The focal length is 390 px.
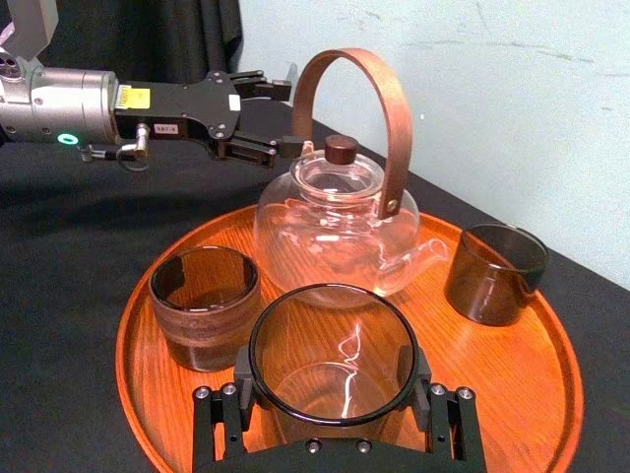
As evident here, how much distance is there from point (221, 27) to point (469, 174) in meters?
0.740

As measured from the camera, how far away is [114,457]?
0.713ft

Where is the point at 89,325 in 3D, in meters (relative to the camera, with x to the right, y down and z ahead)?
(-0.175, 0.064, 0.295)

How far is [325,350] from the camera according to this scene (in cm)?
20.4

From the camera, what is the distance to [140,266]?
0.355 meters

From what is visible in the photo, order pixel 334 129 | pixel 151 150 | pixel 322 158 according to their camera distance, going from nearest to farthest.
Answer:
pixel 322 158, pixel 151 150, pixel 334 129

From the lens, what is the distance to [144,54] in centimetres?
93.6

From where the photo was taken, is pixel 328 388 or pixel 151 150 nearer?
pixel 328 388

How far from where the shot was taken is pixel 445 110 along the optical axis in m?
0.505

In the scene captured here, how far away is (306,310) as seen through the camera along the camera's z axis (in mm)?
191

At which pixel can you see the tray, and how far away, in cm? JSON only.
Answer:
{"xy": [492, 374], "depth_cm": 27.3}

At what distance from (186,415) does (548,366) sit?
0.834 feet

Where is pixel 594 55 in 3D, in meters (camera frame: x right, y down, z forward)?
(0.256, -0.173, 0.355)

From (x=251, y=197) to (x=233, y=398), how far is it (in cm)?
34.5

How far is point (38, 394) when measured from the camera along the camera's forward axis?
247 mm

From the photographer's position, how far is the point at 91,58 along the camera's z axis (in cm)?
88.1

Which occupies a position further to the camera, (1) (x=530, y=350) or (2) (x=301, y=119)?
(2) (x=301, y=119)

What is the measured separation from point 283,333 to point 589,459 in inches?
8.10
